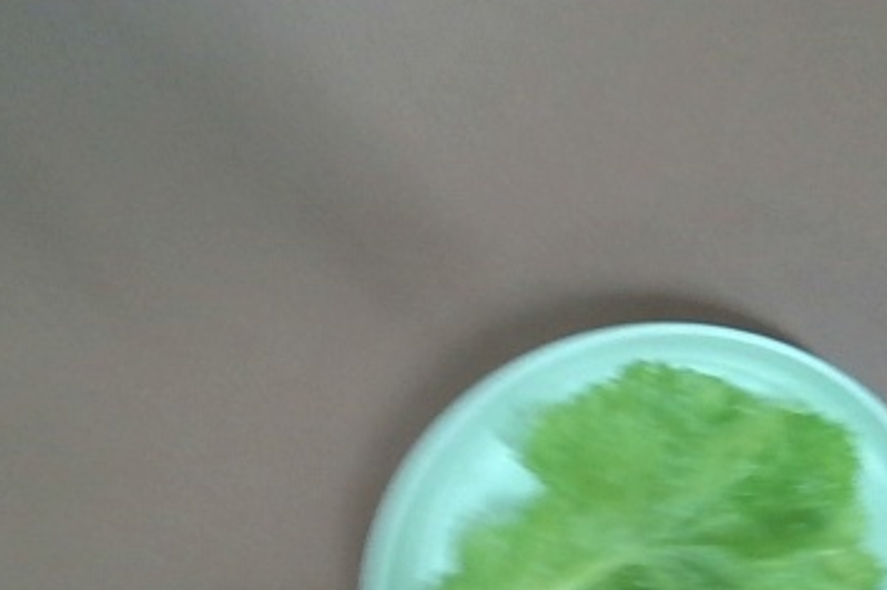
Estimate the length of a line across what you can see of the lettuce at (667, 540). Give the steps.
Physical size: about 13.9 cm
Endpoints: (457, 552), (863, 530)
Size in the image = sqrt((863 - 457)^2 + (552 - 530)^2) = 407 px
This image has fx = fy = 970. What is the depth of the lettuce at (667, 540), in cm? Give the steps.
Depth = focal length * physical size / size in the image = 970 * 13.9 / 407 = 33.1 cm
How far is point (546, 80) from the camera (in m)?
0.320
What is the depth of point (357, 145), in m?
0.325
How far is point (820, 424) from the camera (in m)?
0.320
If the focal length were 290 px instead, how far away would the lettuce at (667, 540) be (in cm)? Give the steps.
Depth = focal length * physical size / size in the image = 290 * 13.9 / 407 = 9.9 cm
